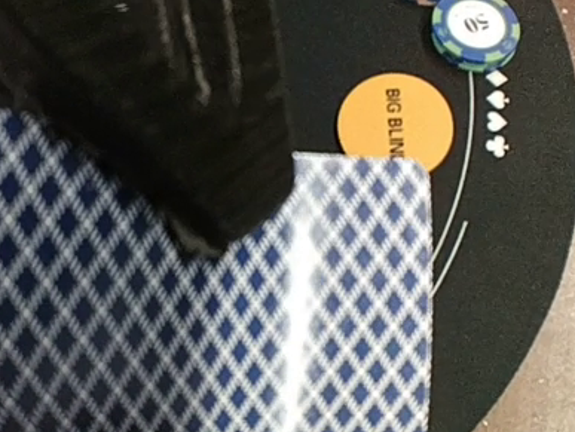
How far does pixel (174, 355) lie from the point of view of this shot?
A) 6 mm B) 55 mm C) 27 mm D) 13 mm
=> B
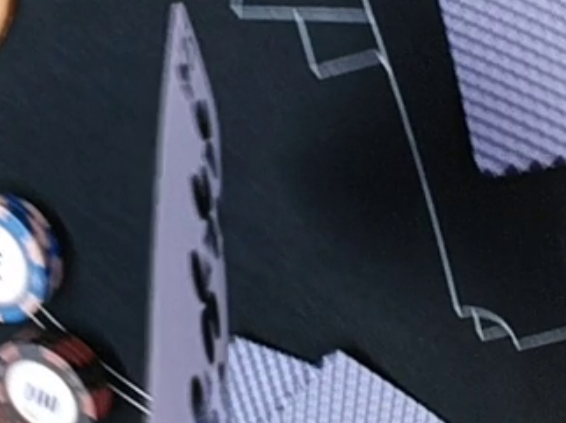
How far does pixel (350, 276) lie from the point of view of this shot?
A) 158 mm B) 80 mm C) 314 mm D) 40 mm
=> A
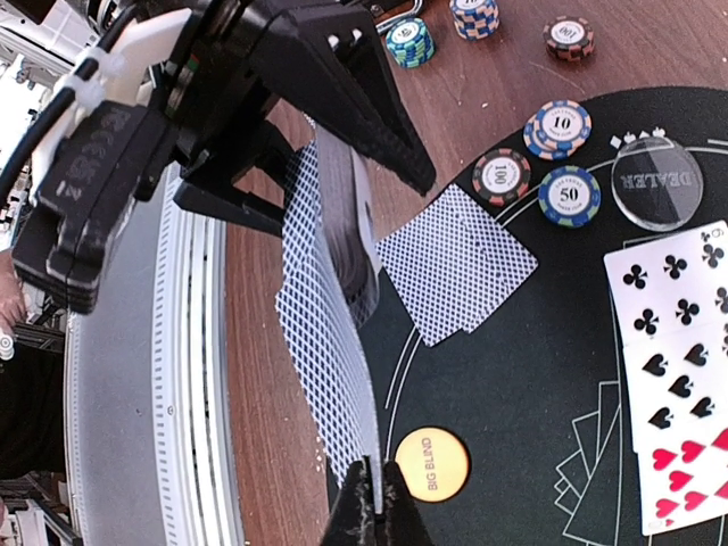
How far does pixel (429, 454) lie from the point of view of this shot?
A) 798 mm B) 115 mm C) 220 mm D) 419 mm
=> C
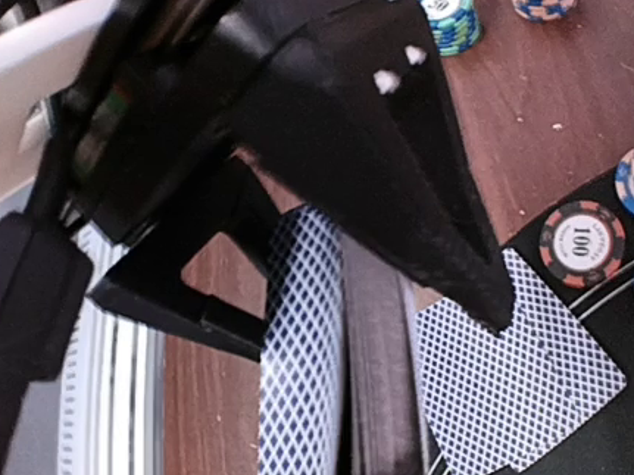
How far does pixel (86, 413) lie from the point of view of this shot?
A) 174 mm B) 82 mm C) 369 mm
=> C
